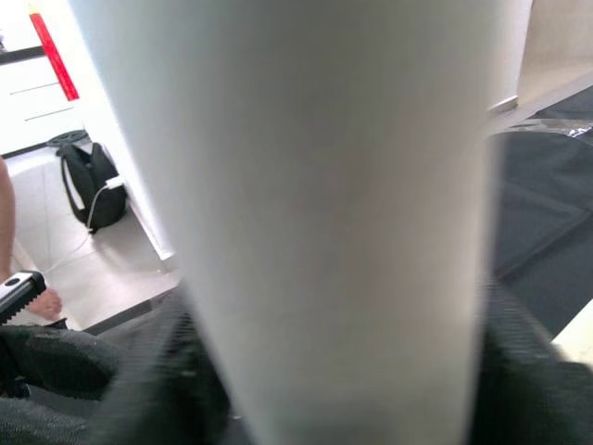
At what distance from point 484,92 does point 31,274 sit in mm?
255

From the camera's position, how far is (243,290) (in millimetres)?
58

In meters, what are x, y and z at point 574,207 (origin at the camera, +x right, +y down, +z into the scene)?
(0.228, -0.010, 0.306)

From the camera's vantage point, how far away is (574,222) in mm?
292

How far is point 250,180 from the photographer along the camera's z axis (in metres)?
0.049

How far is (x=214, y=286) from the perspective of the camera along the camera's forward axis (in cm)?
6.0

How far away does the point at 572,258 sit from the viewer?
0.861ft

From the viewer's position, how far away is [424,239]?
53mm

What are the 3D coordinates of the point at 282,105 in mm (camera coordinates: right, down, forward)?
(-2, -14, 45)

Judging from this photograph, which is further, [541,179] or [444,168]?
[541,179]

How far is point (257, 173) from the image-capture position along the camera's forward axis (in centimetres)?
4.9

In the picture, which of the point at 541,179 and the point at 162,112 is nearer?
the point at 162,112

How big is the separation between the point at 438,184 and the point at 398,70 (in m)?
0.016

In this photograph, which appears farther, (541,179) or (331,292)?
(541,179)

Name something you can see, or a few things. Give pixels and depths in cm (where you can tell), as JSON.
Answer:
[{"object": "black backpack", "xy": [94, 190]}, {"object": "leg", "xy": [324, 185], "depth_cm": 4.9}]

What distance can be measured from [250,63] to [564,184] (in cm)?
38.1

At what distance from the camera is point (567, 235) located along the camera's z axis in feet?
0.922
